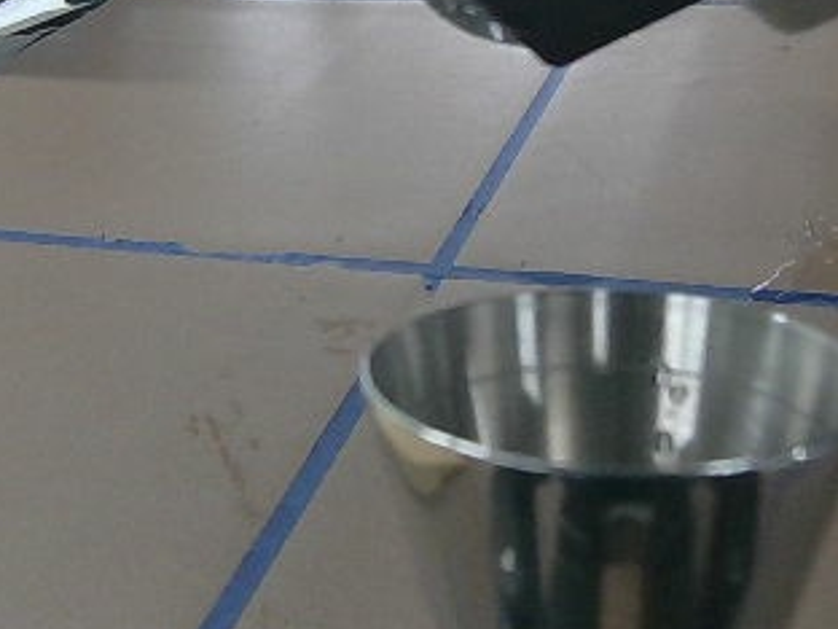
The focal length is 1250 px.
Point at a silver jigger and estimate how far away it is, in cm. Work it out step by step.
Location: (586, 571)
Endpoints: (409, 534), (820, 534)
Size in the image = 820 - 409 = 411 px
Physical size: about 7.0 cm
Depth = focal length * physical size / size in the image = 1250 * 7.0 / 411 = 21.3 cm
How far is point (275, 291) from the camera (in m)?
0.57
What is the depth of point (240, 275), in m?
0.58
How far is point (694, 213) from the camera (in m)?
0.61
